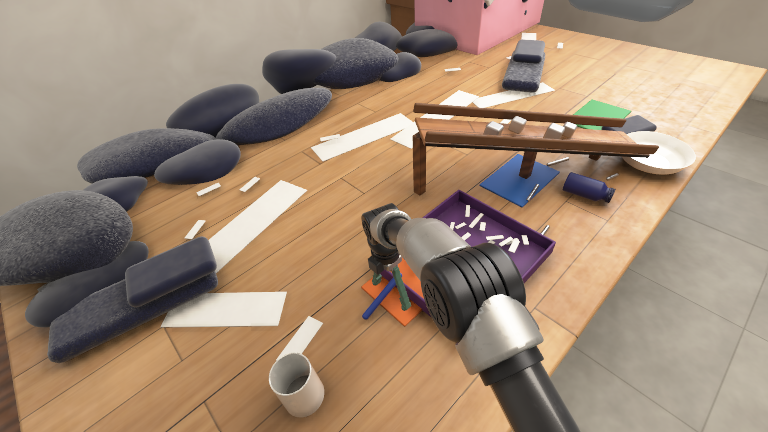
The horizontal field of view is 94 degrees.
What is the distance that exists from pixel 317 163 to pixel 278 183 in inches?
7.37

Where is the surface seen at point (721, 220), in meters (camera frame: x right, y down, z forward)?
(1.956, 0.026, 2.079)

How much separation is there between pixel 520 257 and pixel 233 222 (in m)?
0.979

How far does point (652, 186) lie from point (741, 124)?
2.371 meters

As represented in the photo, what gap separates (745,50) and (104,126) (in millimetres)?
4733

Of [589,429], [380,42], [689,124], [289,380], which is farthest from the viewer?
[380,42]

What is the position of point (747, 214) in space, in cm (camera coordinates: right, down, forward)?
(212.4, -0.9, 209.6)

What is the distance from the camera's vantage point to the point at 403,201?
1.306 m

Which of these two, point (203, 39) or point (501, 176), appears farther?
point (203, 39)

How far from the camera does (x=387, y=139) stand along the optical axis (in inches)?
63.14

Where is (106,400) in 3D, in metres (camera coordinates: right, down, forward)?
(-0.679, 0.451, 0.877)

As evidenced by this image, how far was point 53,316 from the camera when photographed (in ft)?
3.256

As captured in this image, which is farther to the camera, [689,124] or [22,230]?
[689,124]

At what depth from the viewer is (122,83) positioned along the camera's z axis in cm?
223.1

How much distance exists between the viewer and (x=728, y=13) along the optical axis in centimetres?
280.8

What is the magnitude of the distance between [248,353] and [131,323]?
0.346 metres

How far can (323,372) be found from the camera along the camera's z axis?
0.886 meters

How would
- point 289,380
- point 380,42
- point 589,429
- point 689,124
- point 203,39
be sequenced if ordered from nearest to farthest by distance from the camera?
1. point 289,380
2. point 589,429
3. point 689,124
4. point 380,42
5. point 203,39

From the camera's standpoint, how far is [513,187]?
4.275ft

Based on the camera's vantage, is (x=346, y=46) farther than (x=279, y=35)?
No

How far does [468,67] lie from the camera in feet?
6.808

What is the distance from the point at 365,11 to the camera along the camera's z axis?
125.69 inches

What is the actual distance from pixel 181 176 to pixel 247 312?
74.1 centimetres
